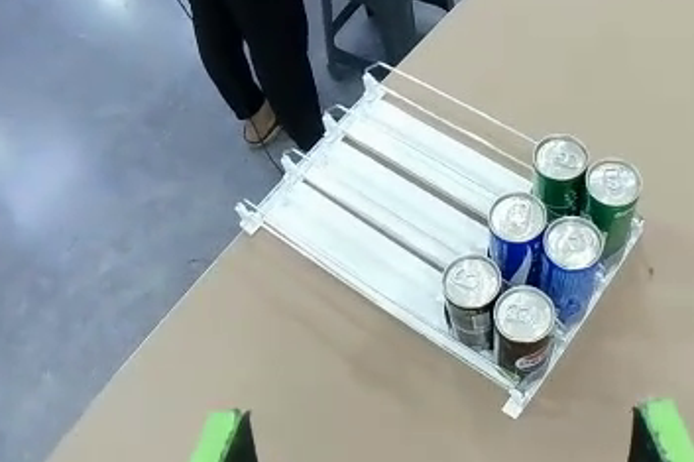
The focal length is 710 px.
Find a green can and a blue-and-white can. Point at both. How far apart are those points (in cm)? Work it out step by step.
Green can: pixel (557, 154), depth ≈ 64.7 cm
Blue-and-white can: pixel (571, 240), depth ≈ 59.8 cm
Gap across the image ≈ 7.7 cm
Depth gap = 64.7 - 59.8 = 4.9 cm
Distance = √(gap across the image² + depth gap²) = √(7.7² + 4.9²) = 9.1 cm
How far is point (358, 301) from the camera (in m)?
0.737
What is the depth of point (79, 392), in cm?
161.6
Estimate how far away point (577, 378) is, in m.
0.678
